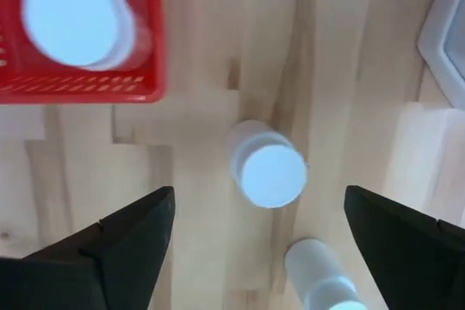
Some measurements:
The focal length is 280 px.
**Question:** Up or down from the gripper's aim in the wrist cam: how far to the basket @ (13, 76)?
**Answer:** up: 41 mm

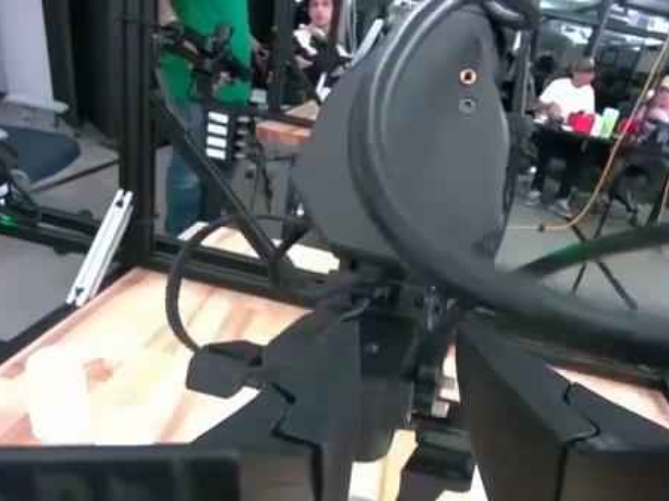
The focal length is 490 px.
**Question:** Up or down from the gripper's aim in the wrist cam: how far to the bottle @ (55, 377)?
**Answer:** down: 158 mm

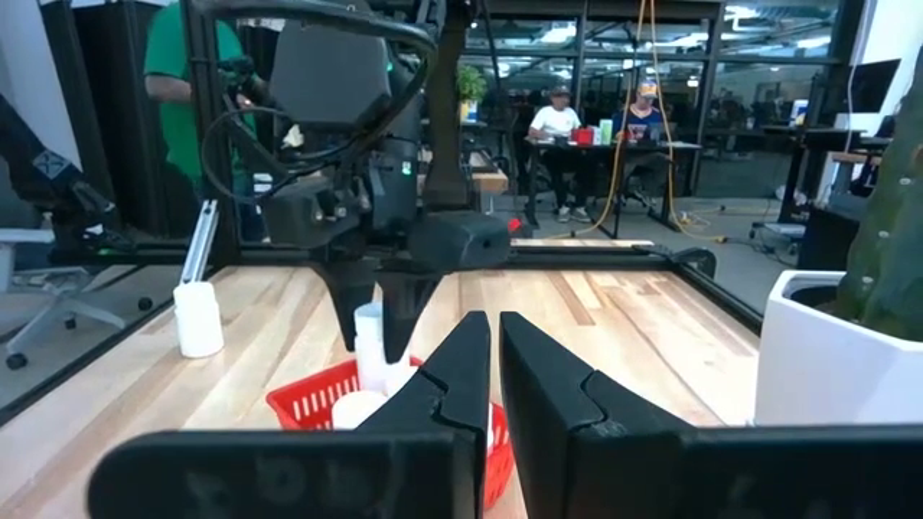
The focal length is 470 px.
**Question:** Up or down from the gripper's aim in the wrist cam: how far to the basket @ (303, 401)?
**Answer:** down: 161 mm

